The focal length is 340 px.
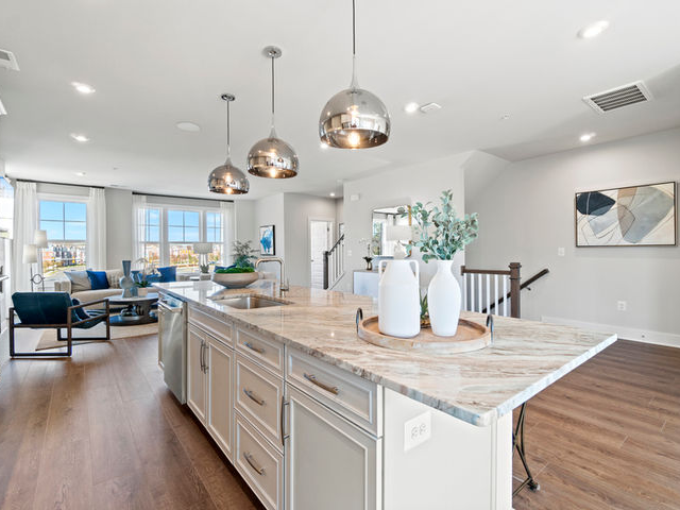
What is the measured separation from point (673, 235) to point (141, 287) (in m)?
7.49

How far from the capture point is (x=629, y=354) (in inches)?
145

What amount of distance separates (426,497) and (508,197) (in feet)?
17.0

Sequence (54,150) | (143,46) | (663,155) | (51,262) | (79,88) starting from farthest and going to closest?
(51,262) → (54,150) → (663,155) → (79,88) → (143,46)

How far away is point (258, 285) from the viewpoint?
10.8 feet

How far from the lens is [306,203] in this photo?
8532 mm

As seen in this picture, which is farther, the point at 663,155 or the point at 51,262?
the point at 51,262

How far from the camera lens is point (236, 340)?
1.73 meters

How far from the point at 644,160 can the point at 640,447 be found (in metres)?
3.65

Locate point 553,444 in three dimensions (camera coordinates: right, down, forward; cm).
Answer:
(128, 114, 204)

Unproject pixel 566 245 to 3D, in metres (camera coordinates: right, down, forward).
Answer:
(3.17, -0.12, 4.72)

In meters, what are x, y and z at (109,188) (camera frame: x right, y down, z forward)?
(-5.05, -1.46, 7.52)

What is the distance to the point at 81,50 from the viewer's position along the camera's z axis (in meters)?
2.34

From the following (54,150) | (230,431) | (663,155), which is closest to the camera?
(230,431)

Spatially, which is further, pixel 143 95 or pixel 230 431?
pixel 143 95

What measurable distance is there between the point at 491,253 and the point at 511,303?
1667 mm

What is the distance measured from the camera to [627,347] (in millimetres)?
3913

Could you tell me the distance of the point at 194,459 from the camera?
1.97m

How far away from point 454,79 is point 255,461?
116 inches

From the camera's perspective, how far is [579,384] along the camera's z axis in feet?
9.68

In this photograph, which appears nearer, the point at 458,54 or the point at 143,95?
the point at 458,54

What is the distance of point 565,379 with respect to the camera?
3.06 metres

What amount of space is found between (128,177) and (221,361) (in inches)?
236
